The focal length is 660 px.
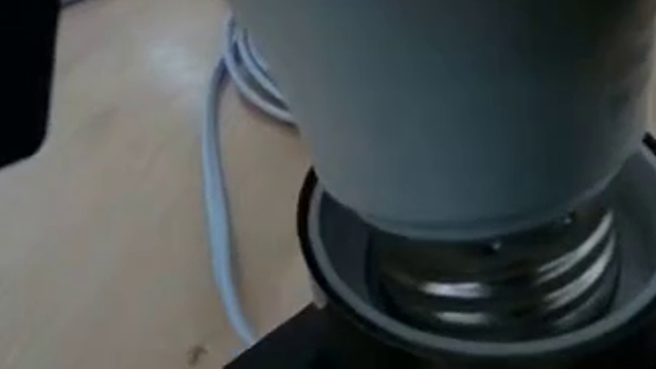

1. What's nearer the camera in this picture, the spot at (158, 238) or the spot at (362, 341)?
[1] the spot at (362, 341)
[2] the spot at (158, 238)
1
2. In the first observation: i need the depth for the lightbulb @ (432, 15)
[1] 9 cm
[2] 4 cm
2
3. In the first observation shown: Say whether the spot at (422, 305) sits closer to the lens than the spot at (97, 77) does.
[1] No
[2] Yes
2
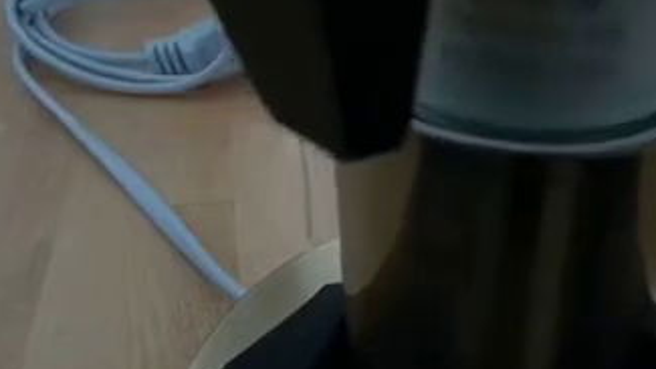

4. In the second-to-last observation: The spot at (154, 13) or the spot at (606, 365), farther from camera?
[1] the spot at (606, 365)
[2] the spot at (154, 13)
2
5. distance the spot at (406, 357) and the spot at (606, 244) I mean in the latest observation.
3 cm
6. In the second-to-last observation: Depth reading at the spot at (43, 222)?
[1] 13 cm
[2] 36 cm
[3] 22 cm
3
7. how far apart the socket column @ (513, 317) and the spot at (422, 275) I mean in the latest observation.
1 cm
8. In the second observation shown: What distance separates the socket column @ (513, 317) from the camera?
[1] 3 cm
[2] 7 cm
2
